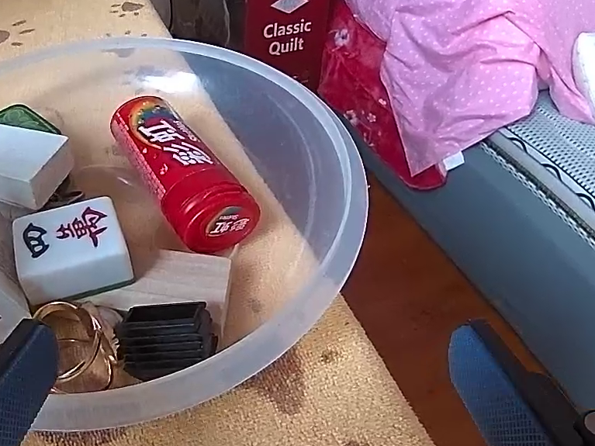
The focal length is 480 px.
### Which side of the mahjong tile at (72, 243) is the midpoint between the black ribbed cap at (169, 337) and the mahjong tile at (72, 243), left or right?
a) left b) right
b

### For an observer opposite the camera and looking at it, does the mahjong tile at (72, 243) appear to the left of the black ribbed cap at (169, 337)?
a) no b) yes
a

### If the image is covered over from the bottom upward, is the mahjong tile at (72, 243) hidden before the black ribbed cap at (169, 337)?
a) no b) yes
a

